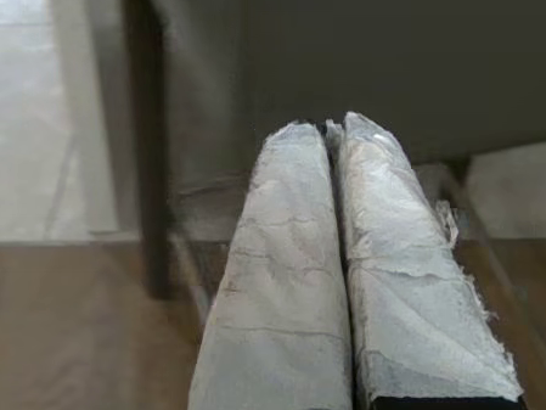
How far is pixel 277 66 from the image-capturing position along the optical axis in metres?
0.31

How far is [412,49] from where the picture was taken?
1.078 ft

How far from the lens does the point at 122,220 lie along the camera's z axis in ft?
3.54

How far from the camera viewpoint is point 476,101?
36.0 cm

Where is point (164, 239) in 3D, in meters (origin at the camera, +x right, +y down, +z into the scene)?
(-0.125, 0.039, 0.917)

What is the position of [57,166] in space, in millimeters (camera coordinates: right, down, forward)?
(-324, -59, 1185)

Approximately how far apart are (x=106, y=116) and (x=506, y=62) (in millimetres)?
685

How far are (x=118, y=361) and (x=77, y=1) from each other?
1.355 feet

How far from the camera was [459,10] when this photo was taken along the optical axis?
322 mm

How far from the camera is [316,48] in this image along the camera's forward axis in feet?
1.03

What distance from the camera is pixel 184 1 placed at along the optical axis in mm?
412

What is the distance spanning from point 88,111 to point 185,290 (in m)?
0.26

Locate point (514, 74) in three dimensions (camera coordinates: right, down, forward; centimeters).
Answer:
(10.9, -5.9, 35.5)

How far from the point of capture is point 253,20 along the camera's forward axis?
0.30m

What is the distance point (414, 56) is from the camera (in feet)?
1.09
